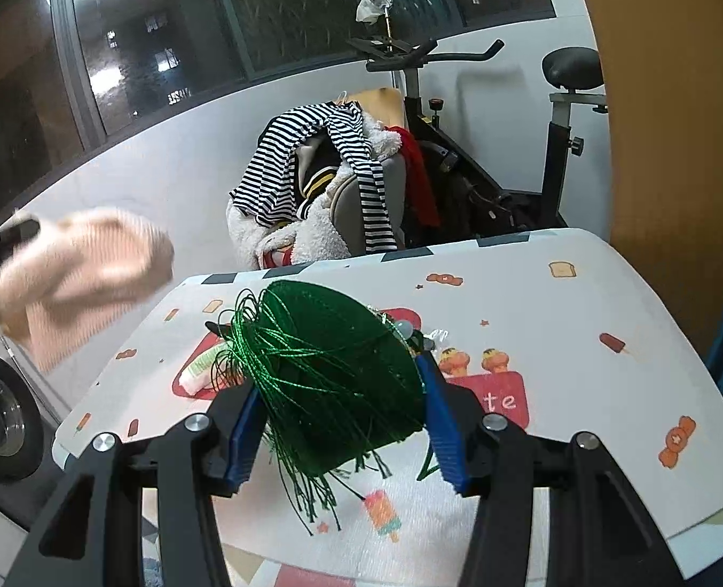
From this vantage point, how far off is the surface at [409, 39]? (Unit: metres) 1.308 m
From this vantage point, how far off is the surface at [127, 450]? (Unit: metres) 0.063 m
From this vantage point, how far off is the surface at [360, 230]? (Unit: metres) 0.814 m
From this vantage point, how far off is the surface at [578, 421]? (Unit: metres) 0.243 m
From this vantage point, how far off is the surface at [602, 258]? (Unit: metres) 0.426 m
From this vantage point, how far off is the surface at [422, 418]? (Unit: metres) 0.099 m
